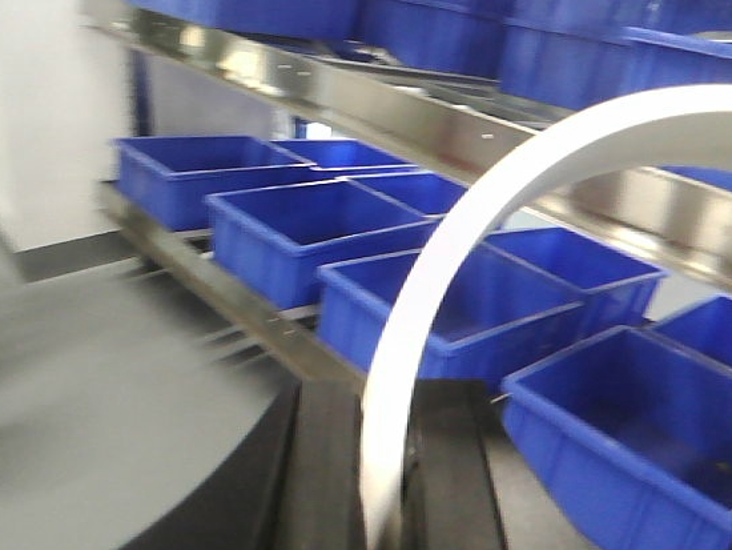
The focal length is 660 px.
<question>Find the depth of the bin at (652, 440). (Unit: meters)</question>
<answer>1.29m</answer>
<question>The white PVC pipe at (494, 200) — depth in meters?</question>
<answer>0.11m</answer>
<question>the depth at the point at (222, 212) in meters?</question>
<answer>1.50m</answer>
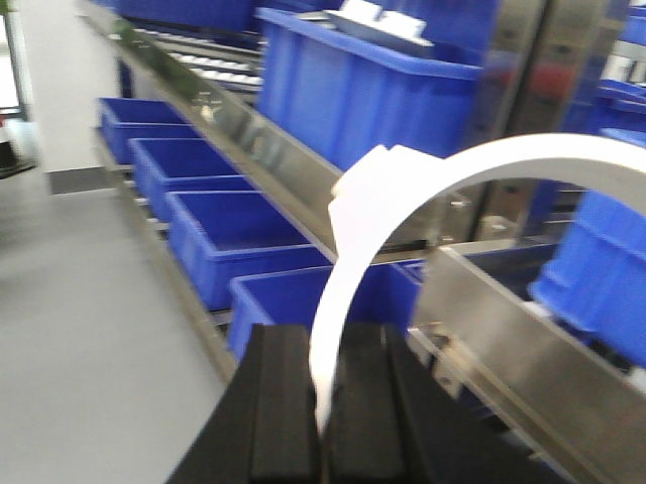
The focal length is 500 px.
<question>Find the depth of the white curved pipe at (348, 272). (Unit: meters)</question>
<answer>0.11m</answer>
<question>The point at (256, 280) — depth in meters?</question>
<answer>1.06m</answer>
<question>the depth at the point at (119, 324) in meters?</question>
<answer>1.63m</answer>
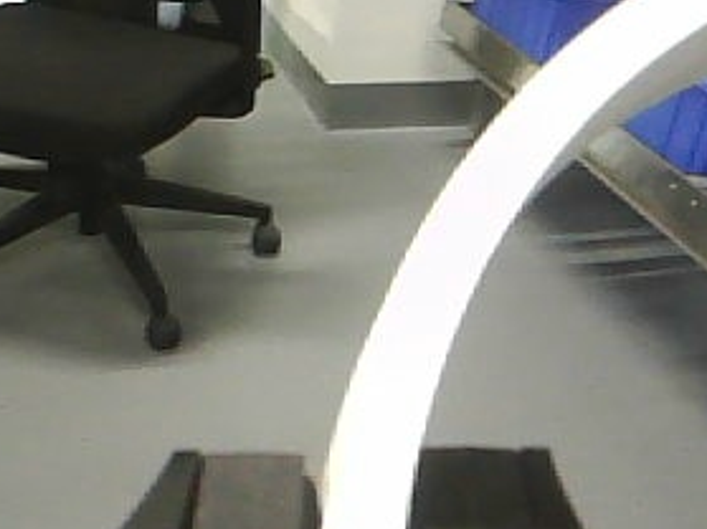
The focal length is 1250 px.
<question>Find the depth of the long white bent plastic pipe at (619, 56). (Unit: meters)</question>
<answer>0.11m</answer>
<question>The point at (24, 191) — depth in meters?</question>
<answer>2.26m</answer>
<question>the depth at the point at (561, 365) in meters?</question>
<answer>2.08m</answer>
